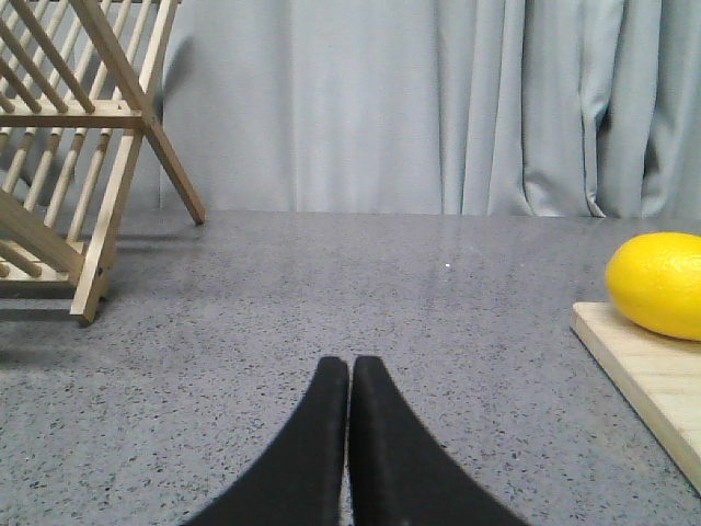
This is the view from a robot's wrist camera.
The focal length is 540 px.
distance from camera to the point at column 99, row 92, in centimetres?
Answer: 50.0 centimetres.
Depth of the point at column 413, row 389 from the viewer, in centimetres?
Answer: 31.7 centimetres.
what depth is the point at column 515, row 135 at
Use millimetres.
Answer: 673 millimetres.
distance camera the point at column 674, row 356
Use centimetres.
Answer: 31.8 centimetres.
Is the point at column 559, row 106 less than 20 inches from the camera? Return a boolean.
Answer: False
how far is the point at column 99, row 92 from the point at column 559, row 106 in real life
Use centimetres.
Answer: 50.4 centimetres.
